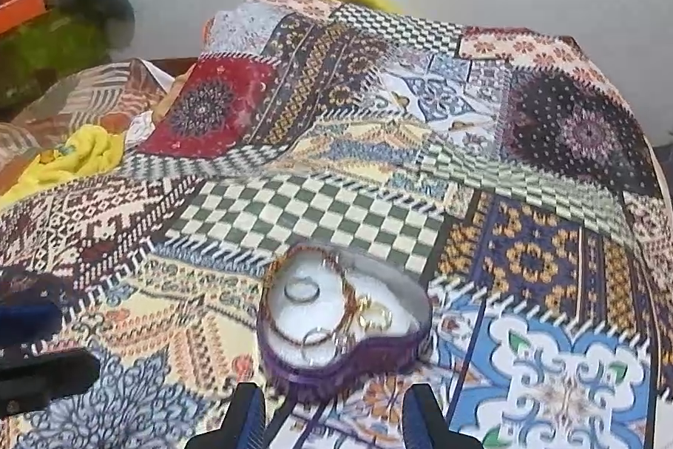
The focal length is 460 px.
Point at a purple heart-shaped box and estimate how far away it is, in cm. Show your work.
Position in the image: (343, 367)
Edges: (257, 309), (422, 349)
Span in the image = √((422 − 257)² + (349 − 309)²) = 170 px
Real span ≈ 9.6 cm
Depth = focal length × real span / span in the image = 460 × 9.6 / 170 = 26.0 cm
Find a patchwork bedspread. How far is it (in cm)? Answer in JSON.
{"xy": [565, 389], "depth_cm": 24.6}
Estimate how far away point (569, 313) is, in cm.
29.1
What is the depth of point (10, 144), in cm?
83.0
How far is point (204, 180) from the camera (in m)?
0.396
